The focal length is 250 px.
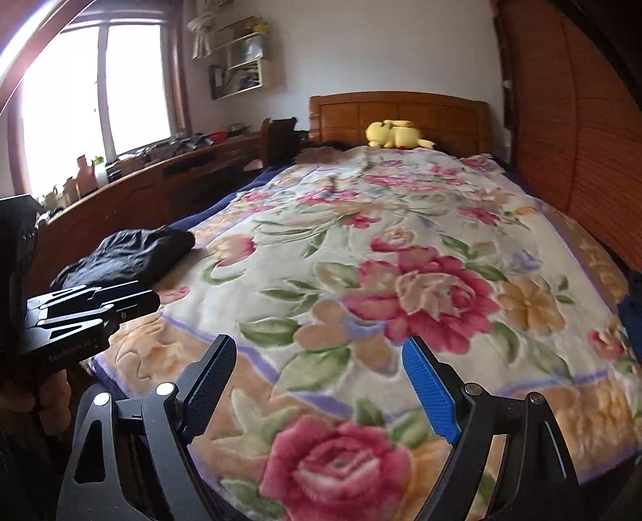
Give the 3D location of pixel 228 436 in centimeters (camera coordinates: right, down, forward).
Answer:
(-9.8, 16.8, 21.2)

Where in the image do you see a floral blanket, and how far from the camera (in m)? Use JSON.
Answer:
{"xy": [401, 249], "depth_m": 0.494}

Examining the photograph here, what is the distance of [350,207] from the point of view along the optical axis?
0.726m

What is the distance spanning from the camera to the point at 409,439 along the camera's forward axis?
199 millimetres

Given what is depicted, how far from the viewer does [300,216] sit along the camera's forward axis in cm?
70.4

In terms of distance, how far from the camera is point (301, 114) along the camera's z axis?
70.99 inches

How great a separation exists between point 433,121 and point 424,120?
0.216 ft

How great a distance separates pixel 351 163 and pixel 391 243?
99.6 cm

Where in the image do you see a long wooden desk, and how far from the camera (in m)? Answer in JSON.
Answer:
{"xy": [160, 176], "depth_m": 1.113}

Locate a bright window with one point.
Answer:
[96, 88]

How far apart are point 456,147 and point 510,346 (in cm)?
171.5

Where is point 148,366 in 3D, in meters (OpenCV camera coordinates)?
(-0.238, 0.125, 0.271)

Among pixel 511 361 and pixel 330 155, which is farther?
pixel 330 155

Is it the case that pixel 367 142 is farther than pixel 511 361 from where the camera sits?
Yes

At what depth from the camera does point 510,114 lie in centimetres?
117.5

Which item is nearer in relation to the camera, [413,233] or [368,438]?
[368,438]

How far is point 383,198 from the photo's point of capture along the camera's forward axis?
0.772m

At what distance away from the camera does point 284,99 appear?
5.758ft

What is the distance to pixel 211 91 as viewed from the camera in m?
1.650

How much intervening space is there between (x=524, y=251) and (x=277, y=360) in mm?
550
